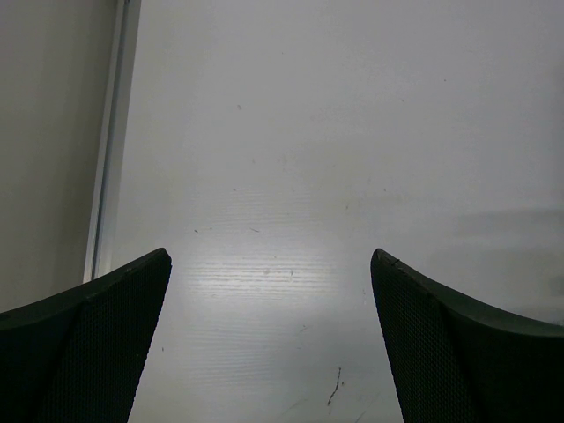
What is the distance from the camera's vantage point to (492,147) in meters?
0.428

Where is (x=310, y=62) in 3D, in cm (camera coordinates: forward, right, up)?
(47.7, 3.9, 21.1)

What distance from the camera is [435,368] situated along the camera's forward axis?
0.085 m

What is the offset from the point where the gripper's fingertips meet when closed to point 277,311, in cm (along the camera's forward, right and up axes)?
(24.5, 0.0, -9.4)

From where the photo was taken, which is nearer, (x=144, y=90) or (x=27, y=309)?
(x=27, y=309)

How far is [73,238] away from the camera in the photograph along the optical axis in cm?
45.0

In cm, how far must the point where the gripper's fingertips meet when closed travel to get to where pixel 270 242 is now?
26.8

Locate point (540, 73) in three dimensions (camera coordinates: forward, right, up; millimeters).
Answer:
(447, 338, 185)

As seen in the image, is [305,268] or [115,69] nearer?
[305,268]

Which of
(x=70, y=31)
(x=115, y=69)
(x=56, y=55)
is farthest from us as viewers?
(x=115, y=69)

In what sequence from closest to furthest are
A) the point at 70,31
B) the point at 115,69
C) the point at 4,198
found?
the point at 4,198, the point at 70,31, the point at 115,69

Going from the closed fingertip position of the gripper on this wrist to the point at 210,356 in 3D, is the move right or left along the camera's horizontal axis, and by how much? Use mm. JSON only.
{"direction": "left", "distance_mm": 75}

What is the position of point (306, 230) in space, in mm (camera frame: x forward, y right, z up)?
(417, 29, -19)

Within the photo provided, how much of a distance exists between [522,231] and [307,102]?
305 mm

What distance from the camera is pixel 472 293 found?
1.266 feet

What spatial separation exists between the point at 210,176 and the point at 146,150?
0.097 metres

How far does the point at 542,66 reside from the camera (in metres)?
0.450

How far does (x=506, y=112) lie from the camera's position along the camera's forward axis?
43.8 centimetres

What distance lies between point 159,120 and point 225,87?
0.330 ft

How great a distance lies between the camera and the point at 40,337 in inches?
2.76

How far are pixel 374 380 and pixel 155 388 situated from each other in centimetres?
24.0

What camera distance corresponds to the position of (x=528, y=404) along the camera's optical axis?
0.057 metres

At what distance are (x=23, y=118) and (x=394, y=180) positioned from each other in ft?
1.426

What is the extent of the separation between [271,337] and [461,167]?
0.306m

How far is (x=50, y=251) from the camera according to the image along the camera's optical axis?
0.419 meters

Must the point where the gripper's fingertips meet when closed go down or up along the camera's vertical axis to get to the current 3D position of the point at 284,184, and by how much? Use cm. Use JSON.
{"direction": "up", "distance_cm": 5.4}

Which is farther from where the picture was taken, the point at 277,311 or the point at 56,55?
the point at 56,55
